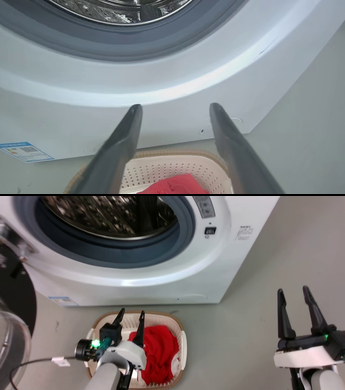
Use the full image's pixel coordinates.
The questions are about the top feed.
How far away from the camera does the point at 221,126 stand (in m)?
0.085

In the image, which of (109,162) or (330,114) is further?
(330,114)

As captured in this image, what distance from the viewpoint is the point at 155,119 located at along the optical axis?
0.362 meters

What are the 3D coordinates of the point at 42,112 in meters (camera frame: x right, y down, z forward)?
(-0.218, 0.027, 0.294)

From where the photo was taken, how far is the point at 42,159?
1.445 ft

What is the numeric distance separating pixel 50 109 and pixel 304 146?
65.2 centimetres

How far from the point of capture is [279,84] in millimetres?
329

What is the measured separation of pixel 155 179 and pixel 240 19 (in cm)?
38.5

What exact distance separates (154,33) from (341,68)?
90.1 centimetres

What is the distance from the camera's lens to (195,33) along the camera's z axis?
23.4cm

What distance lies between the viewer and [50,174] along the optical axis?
45.1cm

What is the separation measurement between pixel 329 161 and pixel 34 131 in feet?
2.446

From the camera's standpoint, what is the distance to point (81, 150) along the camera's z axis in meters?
0.426

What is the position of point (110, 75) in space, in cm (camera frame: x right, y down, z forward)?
(-9.9, -3.3, 27.8)

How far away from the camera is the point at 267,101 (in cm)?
37.5

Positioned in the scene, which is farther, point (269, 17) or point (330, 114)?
point (330, 114)

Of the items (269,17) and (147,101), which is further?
(147,101)
